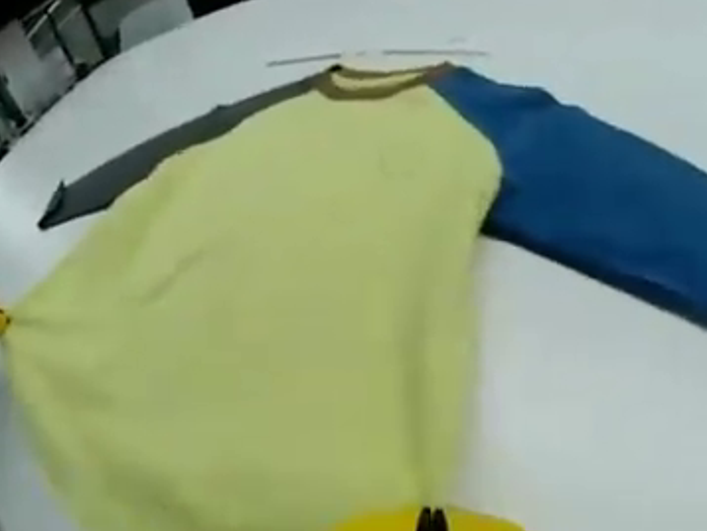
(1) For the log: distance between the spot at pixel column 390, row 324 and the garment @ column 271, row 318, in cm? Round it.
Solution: 6 centimeters
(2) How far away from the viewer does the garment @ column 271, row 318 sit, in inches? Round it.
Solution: 8 inches
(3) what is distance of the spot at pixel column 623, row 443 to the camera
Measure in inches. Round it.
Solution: 5 inches
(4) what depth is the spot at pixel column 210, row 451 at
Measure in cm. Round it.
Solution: 17 centimeters
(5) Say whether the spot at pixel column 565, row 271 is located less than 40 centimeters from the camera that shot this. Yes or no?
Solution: yes
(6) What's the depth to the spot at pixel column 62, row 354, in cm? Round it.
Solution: 25 centimeters
